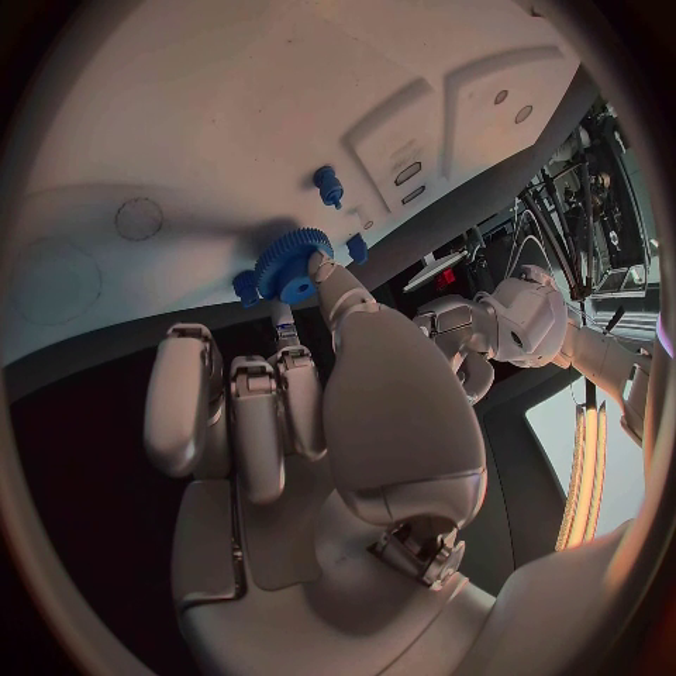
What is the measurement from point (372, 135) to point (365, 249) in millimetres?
122

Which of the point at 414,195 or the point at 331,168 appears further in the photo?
the point at 414,195

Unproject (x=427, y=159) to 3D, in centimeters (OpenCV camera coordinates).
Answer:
(7.0, -10.6, 10.7)

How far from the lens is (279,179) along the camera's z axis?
3.41 inches

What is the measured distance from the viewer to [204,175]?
0.060m

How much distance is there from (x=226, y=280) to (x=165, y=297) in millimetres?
51

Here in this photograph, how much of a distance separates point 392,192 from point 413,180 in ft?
0.066

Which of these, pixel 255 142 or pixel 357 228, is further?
pixel 357 228

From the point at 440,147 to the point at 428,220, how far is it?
0.176m

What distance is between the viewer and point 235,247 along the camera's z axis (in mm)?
115

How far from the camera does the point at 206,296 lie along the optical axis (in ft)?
0.470

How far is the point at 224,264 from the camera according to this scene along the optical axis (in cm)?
12.4

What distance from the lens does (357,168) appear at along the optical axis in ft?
0.342

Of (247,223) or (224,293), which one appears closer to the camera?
(247,223)

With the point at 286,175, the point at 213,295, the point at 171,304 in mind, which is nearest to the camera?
the point at 286,175

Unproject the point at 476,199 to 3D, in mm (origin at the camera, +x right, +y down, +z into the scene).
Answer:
(254, -195, 244)

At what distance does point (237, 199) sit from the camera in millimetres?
83

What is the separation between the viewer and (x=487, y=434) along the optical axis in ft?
5.273

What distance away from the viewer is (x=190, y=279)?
0.112 meters

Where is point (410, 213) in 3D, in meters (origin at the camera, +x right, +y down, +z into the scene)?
(0.092, -0.118, 0.197)

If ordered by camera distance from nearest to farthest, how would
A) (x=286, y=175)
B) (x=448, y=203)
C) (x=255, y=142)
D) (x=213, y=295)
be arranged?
(x=255, y=142)
(x=286, y=175)
(x=213, y=295)
(x=448, y=203)

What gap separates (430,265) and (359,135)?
1476 millimetres
